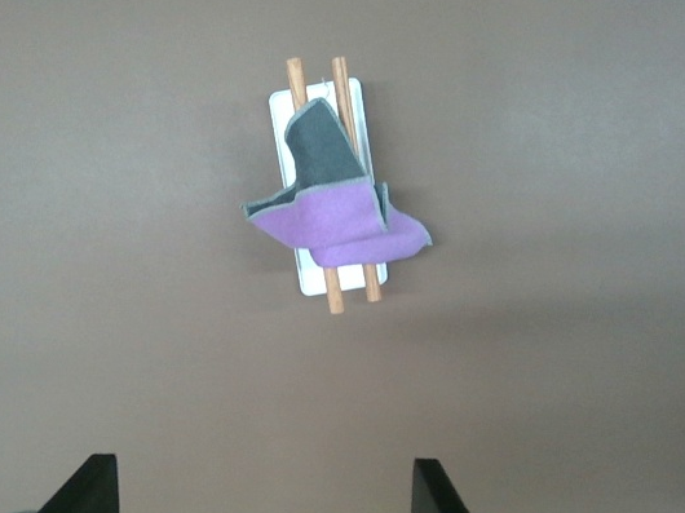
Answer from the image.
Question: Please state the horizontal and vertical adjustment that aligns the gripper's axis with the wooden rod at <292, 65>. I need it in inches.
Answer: 0.2 inches right, 9.7 inches up.

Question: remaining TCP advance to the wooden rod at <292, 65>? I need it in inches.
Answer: Approximately 12.3 inches.

